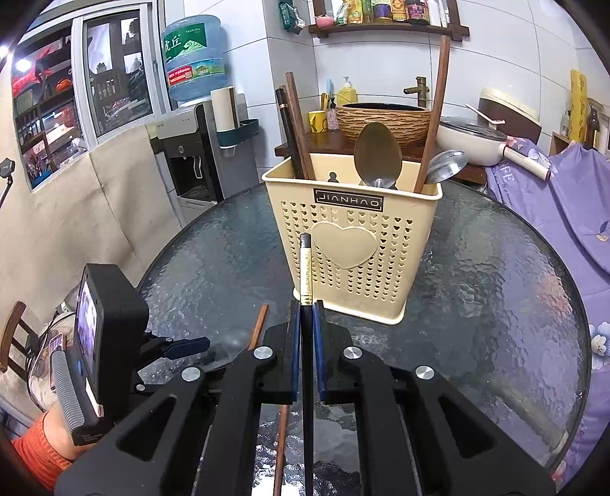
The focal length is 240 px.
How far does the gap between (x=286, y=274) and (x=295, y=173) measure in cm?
14.5

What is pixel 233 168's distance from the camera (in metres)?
0.927

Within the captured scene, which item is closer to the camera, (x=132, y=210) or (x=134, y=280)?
(x=132, y=210)

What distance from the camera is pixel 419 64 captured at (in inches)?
29.29

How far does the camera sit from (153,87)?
2.425 ft

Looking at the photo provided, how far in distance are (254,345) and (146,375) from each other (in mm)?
147

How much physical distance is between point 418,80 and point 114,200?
1407 millimetres

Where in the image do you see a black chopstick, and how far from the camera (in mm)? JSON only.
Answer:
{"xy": [305, 267], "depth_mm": 125}

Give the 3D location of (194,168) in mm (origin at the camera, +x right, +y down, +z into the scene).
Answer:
(-470, -330, 882)

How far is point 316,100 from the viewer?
1064mm

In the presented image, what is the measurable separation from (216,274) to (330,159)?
0.762ft

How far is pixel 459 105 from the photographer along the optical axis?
0.768 metres

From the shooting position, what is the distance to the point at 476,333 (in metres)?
0.202

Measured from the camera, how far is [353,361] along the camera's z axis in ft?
0.235

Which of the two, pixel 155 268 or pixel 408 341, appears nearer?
pixel 408 341

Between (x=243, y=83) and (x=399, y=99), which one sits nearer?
(x=243, y=83)

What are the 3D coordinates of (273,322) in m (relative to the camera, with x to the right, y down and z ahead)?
(-0.036, 0.088, 0.257)

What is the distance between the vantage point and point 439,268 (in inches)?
11.50

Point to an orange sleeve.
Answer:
[38, 454]
